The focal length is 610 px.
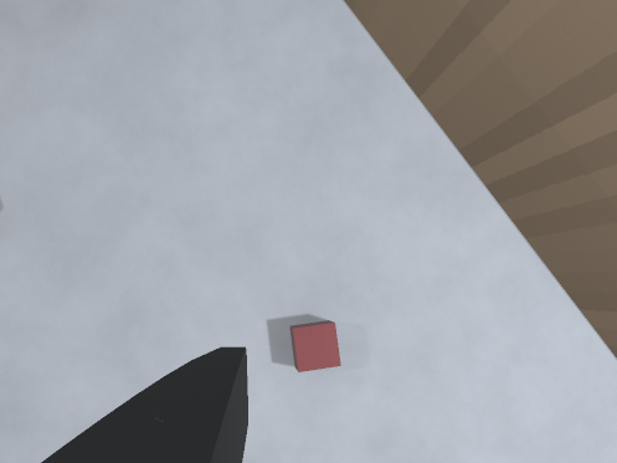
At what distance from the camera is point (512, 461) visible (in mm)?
451

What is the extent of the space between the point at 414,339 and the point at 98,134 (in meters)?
0.28

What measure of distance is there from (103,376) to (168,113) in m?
0.19

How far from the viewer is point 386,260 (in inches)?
17.88

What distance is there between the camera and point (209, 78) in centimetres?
45.2

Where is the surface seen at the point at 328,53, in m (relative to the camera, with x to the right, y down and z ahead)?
(0.015, -0.137, 0.464)

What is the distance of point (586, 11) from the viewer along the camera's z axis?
725 millimetres

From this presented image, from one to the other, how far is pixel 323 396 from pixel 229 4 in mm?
301

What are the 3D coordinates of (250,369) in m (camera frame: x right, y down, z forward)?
(-0.041, 0.098, 0.436)

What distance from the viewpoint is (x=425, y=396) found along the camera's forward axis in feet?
1.47

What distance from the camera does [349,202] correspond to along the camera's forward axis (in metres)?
0.46

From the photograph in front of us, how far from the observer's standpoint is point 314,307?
1.460 ft

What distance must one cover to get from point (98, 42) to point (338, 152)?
19.6 centimetres

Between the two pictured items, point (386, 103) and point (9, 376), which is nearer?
point (9, 376)

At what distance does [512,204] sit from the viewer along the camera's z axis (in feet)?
3.97

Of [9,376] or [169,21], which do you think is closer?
[9,376]
